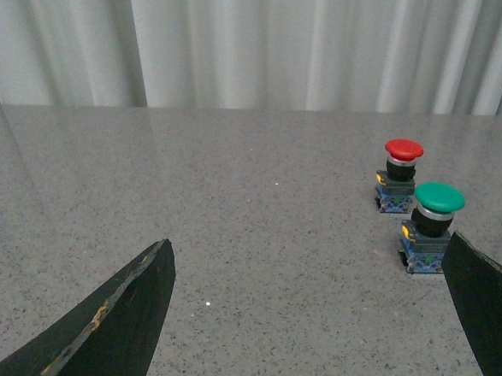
Moving straight along its axis, the tool tip reaches the level of the green-capped switch at x=439, y=196 after 0.14 meters.
The approach depth from the fingertips to the red-capped switch at x=404, y=149 is about 0.24 meters.
From the hand's current position, the red-capped switch at x=404, y=149 is to the right.
For the fingers to line up with the green-capped switch at x=439, y=196, the hand should shift 0.12 meters to the right.
